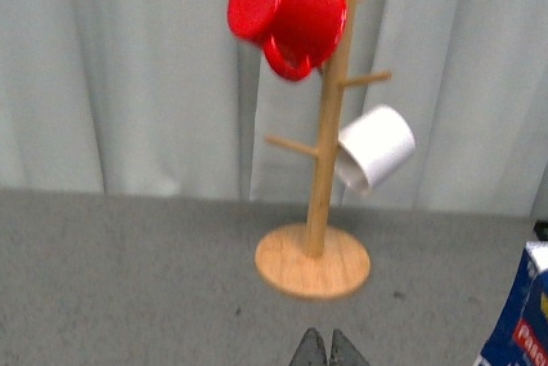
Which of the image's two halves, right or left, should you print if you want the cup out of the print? left
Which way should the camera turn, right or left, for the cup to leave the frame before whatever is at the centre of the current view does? left
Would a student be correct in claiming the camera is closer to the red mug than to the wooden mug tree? yes
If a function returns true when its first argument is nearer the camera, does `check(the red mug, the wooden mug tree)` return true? yes
